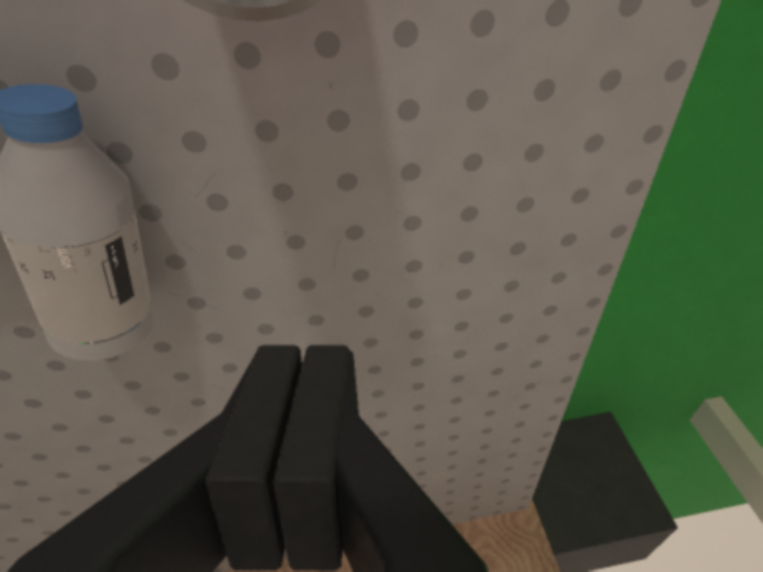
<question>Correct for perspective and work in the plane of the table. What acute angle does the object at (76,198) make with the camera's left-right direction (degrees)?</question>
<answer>79 degrees</answer>
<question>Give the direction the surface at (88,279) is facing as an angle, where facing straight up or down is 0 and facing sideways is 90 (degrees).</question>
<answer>22 degrees</answer>
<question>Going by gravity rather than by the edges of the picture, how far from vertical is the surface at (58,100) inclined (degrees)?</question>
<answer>0 degrees</answer>
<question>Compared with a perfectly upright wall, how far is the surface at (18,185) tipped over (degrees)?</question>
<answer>53 degrees</answer>
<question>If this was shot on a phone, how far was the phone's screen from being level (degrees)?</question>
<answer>45 degrees</answer>
